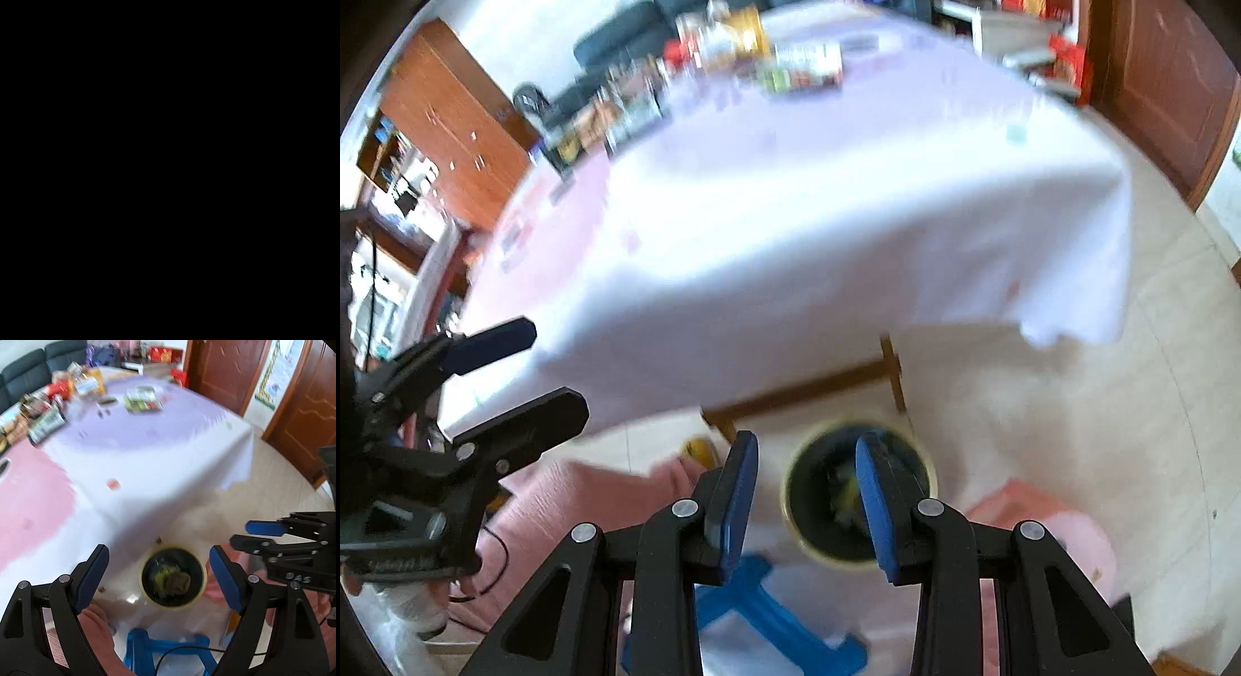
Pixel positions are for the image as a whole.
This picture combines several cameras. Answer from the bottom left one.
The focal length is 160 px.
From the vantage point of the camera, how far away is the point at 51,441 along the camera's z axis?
19.2 cm

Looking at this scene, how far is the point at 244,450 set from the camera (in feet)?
1.004

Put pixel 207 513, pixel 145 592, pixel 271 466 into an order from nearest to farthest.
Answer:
pixel 145 592 < pixel 207 513 < pixel 271 466

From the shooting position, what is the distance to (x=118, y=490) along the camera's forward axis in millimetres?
166

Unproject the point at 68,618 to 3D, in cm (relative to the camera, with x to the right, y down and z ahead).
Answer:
(-4.0, 4.5, 4.4)

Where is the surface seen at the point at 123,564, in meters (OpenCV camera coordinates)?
(-0.054, 0.070, 0.185)

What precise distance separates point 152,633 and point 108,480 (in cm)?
79.0

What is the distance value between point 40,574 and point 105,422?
0.776 feet

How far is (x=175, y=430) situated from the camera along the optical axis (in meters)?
0.227

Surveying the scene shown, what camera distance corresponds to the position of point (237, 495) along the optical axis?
42.76 inches

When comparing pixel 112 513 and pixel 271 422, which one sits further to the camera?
pixel 271 422

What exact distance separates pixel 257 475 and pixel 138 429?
4.285 ft

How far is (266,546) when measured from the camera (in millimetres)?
120

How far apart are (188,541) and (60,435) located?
31.71 inches

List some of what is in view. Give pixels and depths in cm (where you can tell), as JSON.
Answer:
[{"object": "table", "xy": [138, 448], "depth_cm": 19.8}, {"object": "trash bin", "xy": [173, 576], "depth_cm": 69.9}, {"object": "blue stool", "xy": [164, 650]}]

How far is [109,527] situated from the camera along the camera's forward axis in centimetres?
14.7

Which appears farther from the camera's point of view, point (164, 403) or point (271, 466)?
point (271, 466)

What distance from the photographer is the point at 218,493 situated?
107.4 cm
